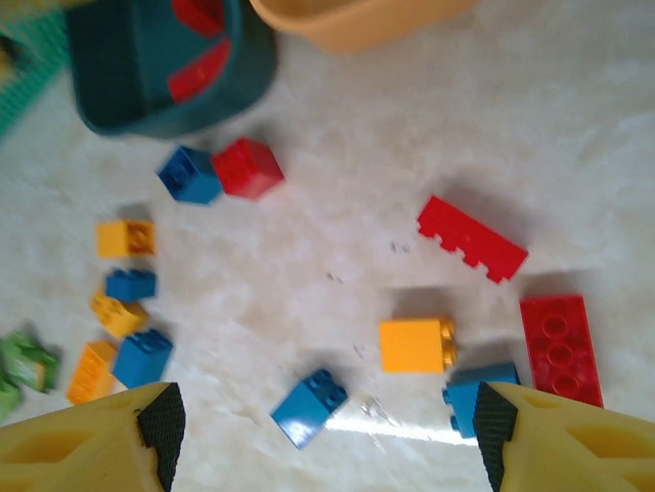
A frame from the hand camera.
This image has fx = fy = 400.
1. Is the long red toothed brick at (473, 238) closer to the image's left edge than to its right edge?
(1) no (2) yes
1
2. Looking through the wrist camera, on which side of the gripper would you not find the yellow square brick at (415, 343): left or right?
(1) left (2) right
1
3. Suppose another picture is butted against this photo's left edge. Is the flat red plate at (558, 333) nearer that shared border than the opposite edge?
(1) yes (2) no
2
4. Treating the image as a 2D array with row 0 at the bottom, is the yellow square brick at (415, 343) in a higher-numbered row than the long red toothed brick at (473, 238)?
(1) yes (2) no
2
